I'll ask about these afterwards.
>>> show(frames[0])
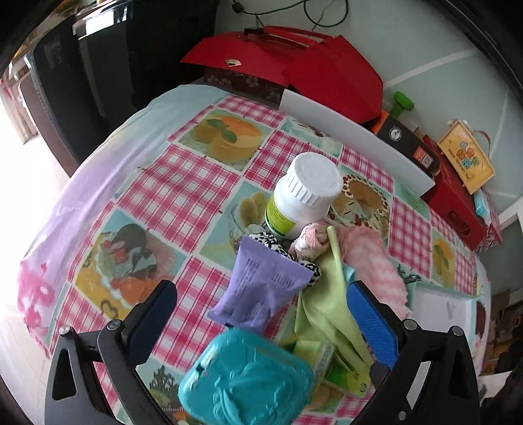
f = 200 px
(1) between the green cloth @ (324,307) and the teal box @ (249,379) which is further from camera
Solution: the green cloth
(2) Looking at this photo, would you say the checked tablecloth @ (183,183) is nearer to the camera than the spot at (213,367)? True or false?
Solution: false
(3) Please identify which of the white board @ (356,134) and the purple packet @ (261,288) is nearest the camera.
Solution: the purple packet
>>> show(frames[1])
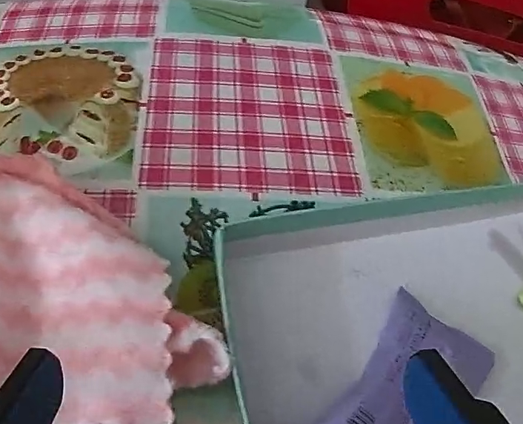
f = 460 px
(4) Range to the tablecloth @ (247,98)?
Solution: about 11.0 inches
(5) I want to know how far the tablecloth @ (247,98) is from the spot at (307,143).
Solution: about 1.9 inches
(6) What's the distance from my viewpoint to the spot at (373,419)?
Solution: about 6.6 inches
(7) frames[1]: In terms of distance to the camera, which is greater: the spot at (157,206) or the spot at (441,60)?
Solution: the spot at (441,60)
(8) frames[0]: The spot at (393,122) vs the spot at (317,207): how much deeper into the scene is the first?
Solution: about 5.2 inches
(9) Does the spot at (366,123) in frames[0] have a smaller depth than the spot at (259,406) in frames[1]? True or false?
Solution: false
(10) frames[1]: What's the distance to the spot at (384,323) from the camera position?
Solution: about 8.3 inches
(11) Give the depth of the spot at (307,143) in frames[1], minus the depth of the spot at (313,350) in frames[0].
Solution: 4.5 inches
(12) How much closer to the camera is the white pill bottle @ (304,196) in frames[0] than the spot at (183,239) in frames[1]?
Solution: 2.3 inches
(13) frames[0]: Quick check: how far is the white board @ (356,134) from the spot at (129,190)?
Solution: about 16.7 inches
